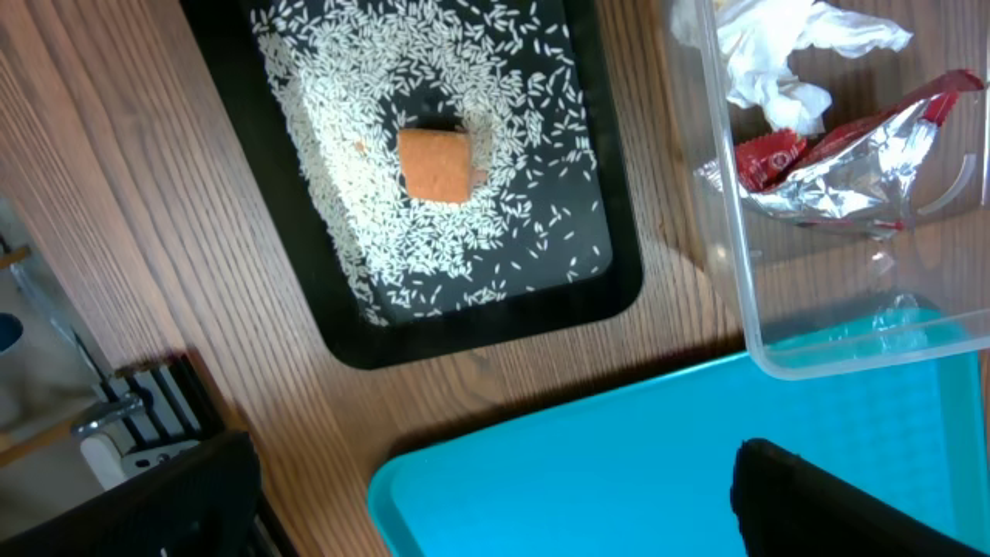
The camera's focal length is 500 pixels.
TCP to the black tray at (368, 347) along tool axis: 193mm
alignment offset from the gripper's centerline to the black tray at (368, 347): left by 79mm and down by 104mm
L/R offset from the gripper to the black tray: left by 79mm
